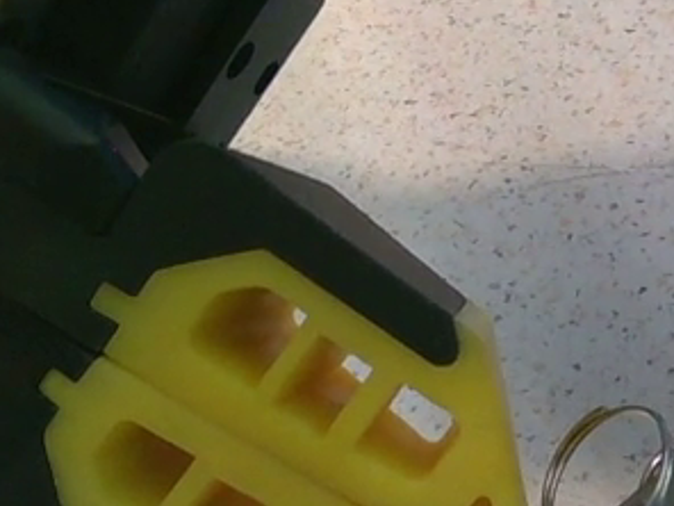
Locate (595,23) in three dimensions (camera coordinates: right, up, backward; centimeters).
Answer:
(11.3, 9.9, -39.5)

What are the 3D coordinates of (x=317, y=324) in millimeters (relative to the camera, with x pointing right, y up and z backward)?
(-2, -8, -98)

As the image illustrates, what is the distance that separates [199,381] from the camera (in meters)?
0.099

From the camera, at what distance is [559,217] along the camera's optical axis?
323mm

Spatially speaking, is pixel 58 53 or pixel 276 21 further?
pixel 276 21

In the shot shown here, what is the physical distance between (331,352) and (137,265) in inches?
0.94

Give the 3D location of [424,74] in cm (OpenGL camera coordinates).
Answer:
(4.0, 8.1, -41.6)

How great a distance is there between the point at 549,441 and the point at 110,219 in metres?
0.197

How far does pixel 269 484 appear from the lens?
0.103 meters

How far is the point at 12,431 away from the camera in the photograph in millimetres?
100

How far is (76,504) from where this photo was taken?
10.1cm

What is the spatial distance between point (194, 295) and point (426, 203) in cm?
26.4

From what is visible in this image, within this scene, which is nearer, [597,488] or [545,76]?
[597,488]

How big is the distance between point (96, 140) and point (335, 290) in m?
0.029

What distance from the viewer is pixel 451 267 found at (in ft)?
1.066

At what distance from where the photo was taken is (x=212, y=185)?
9.4cm

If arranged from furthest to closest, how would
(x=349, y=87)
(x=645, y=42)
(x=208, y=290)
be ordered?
(x=349, y=87)
(x=645, y=42)
(x=208, y=290)

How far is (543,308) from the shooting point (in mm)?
297

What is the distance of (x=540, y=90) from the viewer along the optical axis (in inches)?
14.86

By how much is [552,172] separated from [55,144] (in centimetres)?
27.2

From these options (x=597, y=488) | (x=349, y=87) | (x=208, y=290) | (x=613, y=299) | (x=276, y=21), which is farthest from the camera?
(x=349, y=87)

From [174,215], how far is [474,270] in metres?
0.236
